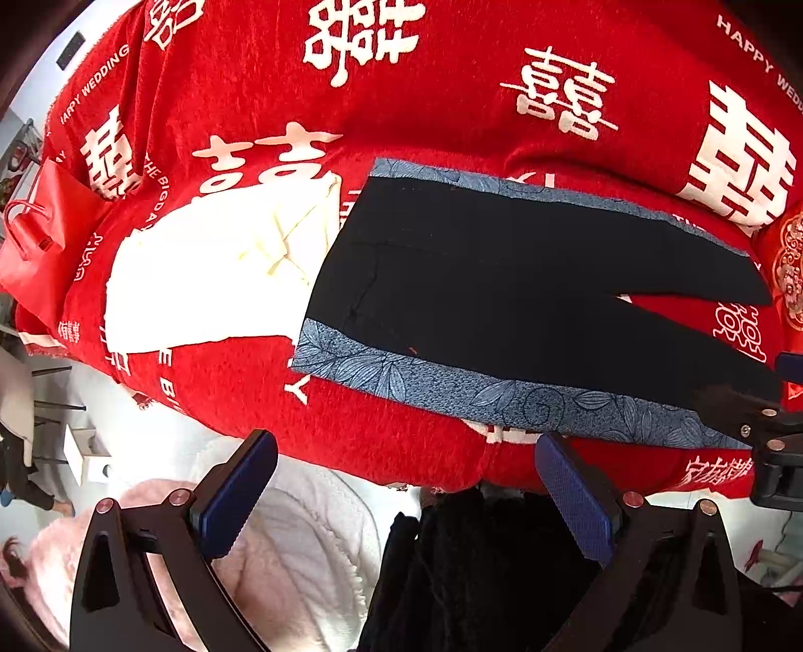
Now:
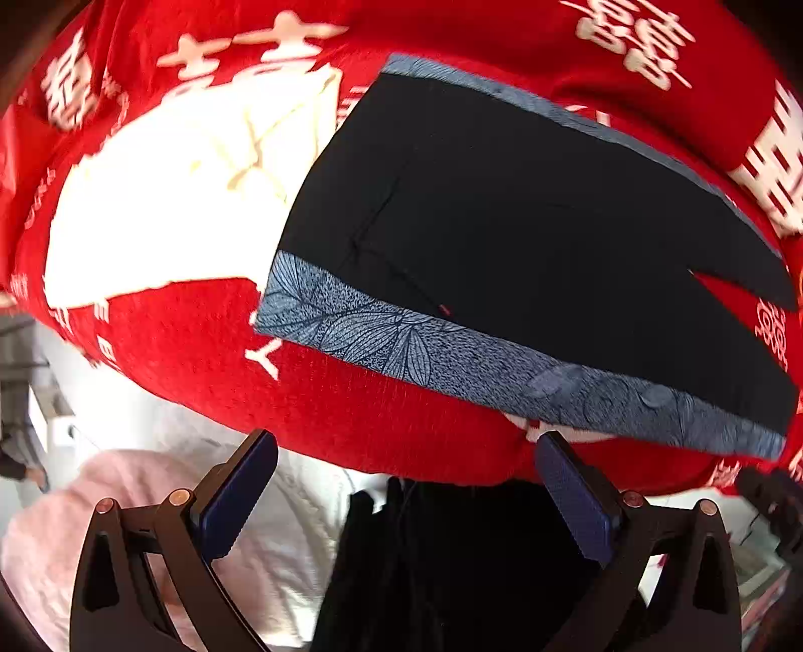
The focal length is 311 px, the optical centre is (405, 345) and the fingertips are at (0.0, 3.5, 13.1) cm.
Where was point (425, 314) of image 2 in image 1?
[400, 354]
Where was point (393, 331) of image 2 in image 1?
[379, 366]
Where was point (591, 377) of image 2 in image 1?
[523, 388]
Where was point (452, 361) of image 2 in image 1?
[419, 384]
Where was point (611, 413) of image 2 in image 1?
[549, 416]
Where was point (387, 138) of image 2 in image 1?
[374, 233]
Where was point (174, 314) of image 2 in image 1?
[231, 360]
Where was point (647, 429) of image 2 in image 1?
[588, 427]
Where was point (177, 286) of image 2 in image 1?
[233, 340]
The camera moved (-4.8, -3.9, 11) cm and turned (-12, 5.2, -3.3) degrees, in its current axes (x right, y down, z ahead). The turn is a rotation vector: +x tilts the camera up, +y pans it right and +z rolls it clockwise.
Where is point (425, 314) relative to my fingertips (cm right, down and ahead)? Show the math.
Match in image 1: (400, 354)
Lens distortion: small
Without the rotation = (400, 354) rotated by (12, -5.2, 3.3) degrees = (373, 287)
Shift in x = 373 − 425 = -52 px
Pixels from centre = 373 − 405 = -32 px
Depth = (focal length × move right − pixels from centre × move ahead) ÷ shift = (311 × (-4.8) − (-32) × 11) ÷ (-52) = (-1492.8 − (-352)) ÷ (-52) = -1140.8 ÷ (-52) = 21.9 cm
Right of the camera = (x − centre x) × depth ÷ focal length = (425 − 405) × 21.9 ÷ 311 = 1.4 cm
Down from the camera = (y − centre y) × depth ÷ focal length = (314 − 345) × 21.9 ÷ 311 = -2.2 cm
Offset = (right, down, depth) − fingertips = (1.4, -2.2, 21.9) − (0.0, 3.5, 13.1) = (1.4, -5.7, 8.8) cm
Between the fingers? no
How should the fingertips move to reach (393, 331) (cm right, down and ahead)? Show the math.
Match in image 1: (379, 366)
Lens distortion: small
Without the rotation = (379, 366) rotated by (12, -5.2, 3.3) degrees = (351, 298)
Shift in x = 351 − 393 = -42 px
Pixels from centre = 351 − 405 = -54 px
Depth = (focal length × move right − pixels from centre × move ahead) ÷ shift = (311 × (-4.8) − (-54) × 11) ÷ (-42) = (-1492.8 − (-594)) ÷ (-42) = -898.8 ÷ (-42) = 21.4 cm
Right of the camera = (x − centre x) × depth ÷ focal length = (393 − 405) × 21.4 ÷ 311 = -0.8 cm
Down from the camera = (y − centre y) × depth ÷ focal length = (331 − 345) × 21.4 ÷ 311 = -1.0 cm
Offset = (right, down, depth) − fingertips = (-0.8, -1.0, 21.4) − (0.0, 3.5, 13.1) = (-0.8, -4.5, 8.3) cm
Between the fingers? no
